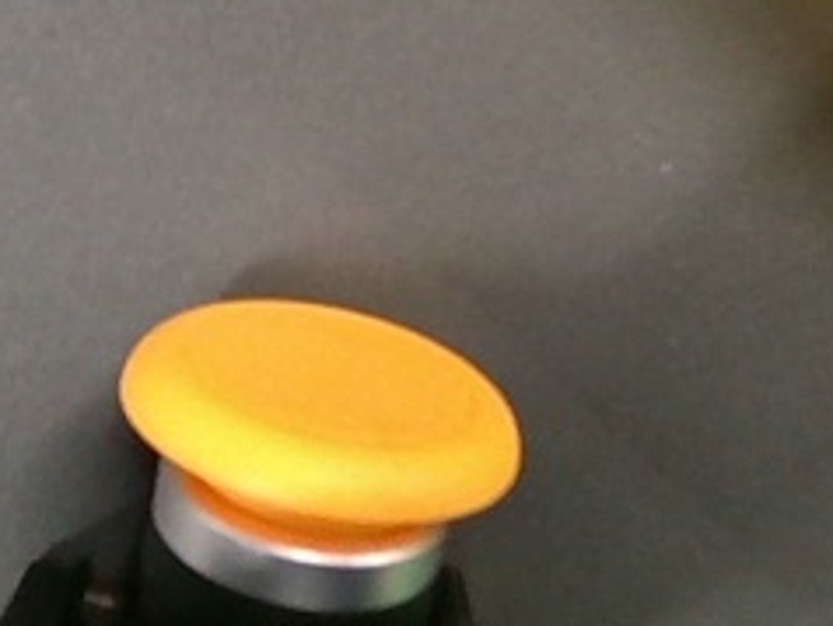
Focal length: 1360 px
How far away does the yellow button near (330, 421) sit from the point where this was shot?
Approximately 12.8 centimetres.
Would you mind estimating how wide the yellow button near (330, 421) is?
I'd put it at 3.8 centimetres.
